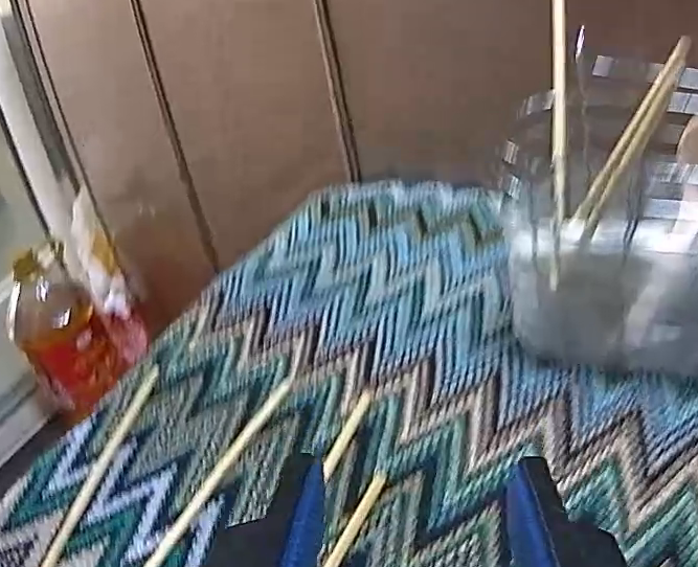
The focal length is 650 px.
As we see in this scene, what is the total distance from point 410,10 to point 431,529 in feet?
1.224

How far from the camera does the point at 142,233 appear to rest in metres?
0.906

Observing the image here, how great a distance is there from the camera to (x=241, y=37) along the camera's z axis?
0.580m

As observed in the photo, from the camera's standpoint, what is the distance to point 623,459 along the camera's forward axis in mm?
284

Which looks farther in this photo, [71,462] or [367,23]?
[367,23]

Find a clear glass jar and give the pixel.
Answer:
(642, 244)

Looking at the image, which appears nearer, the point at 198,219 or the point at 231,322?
the point at 231,322

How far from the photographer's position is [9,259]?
105.5cm

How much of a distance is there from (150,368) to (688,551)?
1.110 feet

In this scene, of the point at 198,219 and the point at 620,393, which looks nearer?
the point at 620,393

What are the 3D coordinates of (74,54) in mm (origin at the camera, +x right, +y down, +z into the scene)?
(-364, -299, 756)

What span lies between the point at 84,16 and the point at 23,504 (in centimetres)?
59.8

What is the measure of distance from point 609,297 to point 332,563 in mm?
185

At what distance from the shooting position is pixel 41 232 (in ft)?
3.543

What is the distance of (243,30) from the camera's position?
1.881ft

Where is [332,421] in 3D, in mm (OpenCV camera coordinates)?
(-10, 75, 349)

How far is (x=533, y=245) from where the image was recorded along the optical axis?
1.017 ft

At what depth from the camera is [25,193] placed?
1.034 metres
